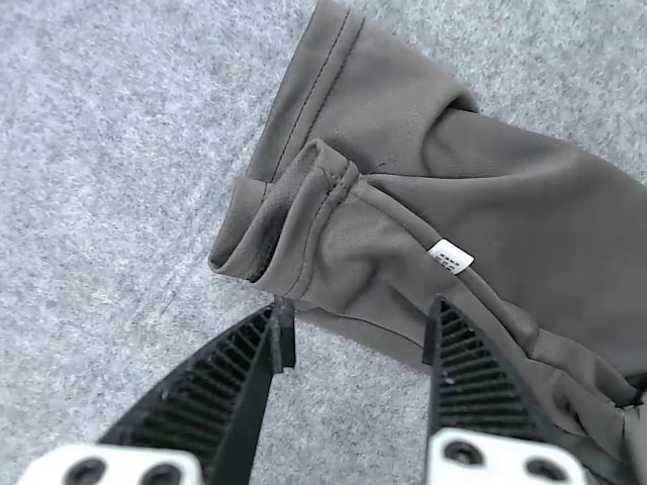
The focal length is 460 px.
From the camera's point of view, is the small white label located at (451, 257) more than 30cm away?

no

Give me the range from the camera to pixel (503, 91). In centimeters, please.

20.1cm

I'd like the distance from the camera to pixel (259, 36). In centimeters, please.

18.8cm

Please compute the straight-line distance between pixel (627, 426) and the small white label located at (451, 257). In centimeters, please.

11.1cm

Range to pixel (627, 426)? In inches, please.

7.8in

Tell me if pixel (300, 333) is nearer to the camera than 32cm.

yes

